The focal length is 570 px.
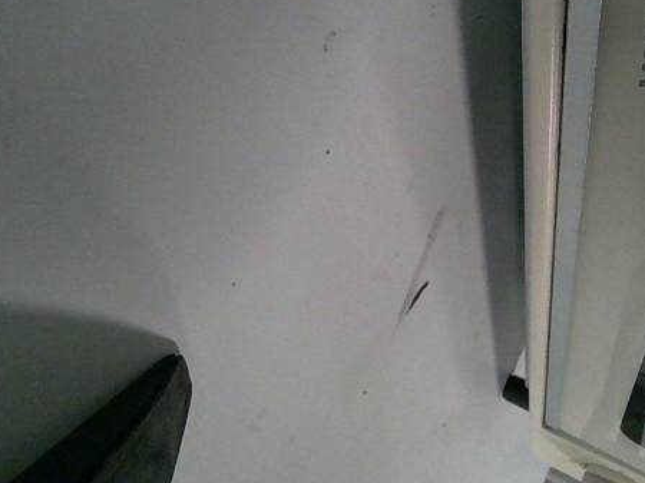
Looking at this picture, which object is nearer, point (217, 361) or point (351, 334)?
point (217, 361)

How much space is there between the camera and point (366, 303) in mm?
151

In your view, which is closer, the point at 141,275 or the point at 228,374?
the point at 141,275

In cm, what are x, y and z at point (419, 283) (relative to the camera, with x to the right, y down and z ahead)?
(3.0, 1.3, 17.4)

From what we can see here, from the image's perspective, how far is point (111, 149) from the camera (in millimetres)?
78

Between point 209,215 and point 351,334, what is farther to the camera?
point 351,334

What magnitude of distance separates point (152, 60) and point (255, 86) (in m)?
0.02

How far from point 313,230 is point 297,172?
1.5 centimetres

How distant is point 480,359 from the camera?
0.28 meters

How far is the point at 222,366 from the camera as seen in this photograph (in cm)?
11.1

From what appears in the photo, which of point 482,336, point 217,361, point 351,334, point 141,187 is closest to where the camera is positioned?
point 141,187

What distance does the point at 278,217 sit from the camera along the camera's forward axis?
0.11 meters

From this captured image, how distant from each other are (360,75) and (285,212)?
3.1 centimetres

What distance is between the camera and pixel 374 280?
0.494ft

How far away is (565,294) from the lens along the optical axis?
0.612ft

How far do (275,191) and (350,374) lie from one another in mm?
73

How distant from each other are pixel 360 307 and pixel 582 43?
81 millimetres

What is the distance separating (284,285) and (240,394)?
0.02 meters

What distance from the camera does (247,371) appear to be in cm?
11.9

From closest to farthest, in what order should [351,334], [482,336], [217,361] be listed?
[217,361]
[351,334]
[482,336]

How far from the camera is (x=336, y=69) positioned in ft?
0.35

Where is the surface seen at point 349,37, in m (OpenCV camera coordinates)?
(0.005, -0.038, 0.106)

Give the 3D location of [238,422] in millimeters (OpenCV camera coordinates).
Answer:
(-18, 38, 122)
